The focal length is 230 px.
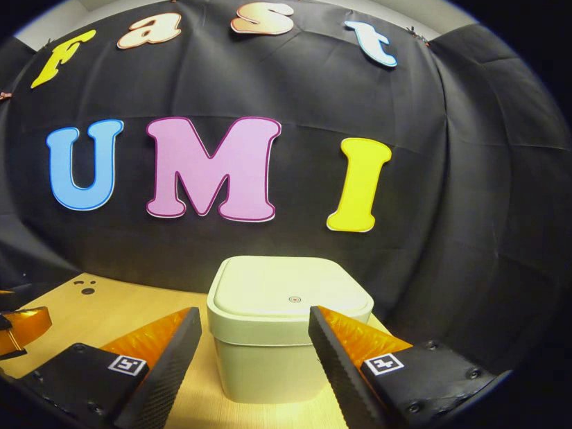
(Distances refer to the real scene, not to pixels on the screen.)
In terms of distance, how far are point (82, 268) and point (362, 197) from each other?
1.069 meters

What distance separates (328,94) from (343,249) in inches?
20.18

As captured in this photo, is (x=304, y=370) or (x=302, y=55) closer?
(x=304, y=370)

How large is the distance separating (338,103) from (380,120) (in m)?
0.144

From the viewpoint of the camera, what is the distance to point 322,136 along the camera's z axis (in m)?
0.552

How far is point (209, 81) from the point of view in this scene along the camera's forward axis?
459mm

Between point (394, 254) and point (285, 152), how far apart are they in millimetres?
526

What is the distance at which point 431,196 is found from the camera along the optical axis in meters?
0.661

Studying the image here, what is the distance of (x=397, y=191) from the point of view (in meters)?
0.633

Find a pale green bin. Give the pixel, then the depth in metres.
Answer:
(285,334), 0.196 metres

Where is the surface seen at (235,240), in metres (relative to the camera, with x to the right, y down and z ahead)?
(-0.140, 0.084, 0.601)

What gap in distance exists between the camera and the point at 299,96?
0.514 metres

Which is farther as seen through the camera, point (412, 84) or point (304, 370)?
point (412, 84)

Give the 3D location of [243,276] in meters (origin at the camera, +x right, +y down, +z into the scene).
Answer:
(-0.057, 0.098, 0.296)

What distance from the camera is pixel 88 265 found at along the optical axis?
22.58 inches

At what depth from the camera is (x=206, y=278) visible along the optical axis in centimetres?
64.9

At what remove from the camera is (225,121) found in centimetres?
50.0

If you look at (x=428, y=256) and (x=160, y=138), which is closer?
(x=160, y=138)
